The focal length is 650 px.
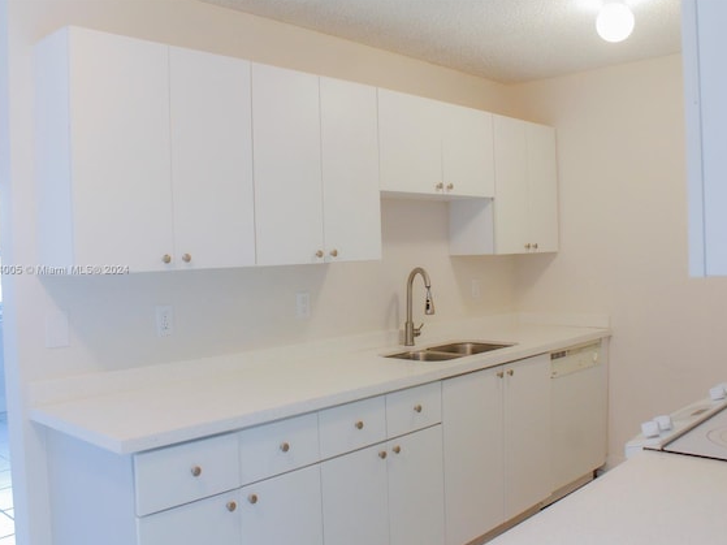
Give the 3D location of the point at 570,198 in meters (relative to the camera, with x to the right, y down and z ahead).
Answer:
(1.33, -0.48, 4.18)

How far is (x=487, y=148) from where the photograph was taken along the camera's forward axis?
11.9ft

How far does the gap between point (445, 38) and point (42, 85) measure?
6.34ft

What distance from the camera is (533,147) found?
4002 millimetres

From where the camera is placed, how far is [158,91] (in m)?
2.25

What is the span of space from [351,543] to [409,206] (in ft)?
6.14

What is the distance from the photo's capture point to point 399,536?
2.59 m

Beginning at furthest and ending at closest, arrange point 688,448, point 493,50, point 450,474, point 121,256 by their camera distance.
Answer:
point 493,50 > point 450,474 > point 121,256 > point 688,448

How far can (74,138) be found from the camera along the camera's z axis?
207cm

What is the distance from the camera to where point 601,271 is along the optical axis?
4.06 meters

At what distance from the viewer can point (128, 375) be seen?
2.48 metres

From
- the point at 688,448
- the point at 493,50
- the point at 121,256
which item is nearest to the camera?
the point at 688,448

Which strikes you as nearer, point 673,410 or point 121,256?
point 121,256

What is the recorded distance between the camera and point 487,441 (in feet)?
10.0

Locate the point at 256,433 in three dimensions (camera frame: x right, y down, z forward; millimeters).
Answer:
(-341, 516, 2102)

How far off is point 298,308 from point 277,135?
34.0 inches

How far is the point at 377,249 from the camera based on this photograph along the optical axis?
2964mm

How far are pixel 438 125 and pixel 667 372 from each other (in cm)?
202

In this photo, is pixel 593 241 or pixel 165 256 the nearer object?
pixel 165 256

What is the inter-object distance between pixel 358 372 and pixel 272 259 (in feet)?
1.94

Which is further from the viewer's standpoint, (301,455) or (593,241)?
(593,241)

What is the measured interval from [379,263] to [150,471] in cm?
188

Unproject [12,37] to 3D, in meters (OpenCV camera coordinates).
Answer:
(-1.18, -0.79, 2.23)
